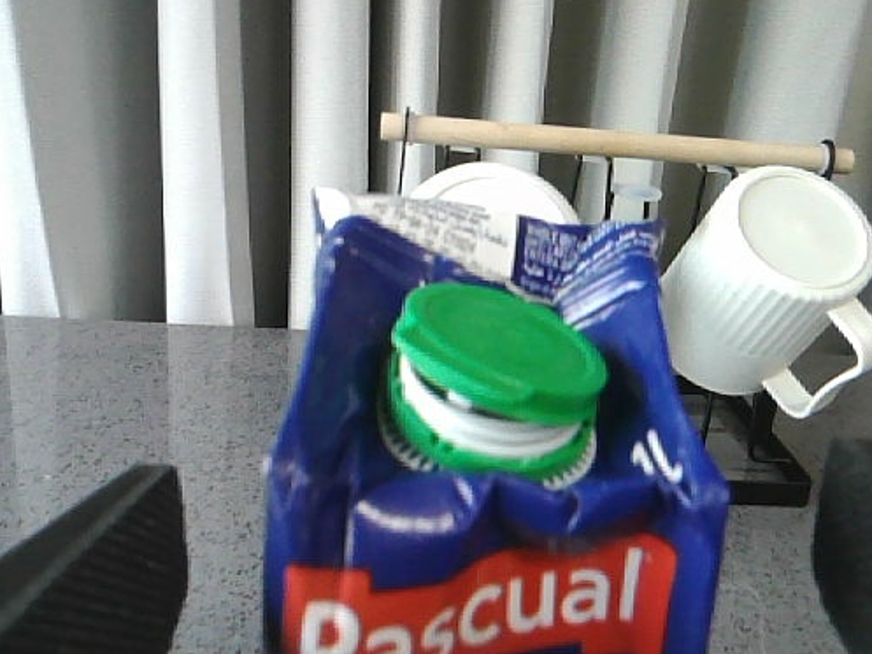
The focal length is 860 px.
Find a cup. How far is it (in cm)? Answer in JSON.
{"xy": [774, 265], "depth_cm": 37.4}
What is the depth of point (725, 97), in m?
0.613
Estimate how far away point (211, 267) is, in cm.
58.2
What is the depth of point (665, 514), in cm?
11.2
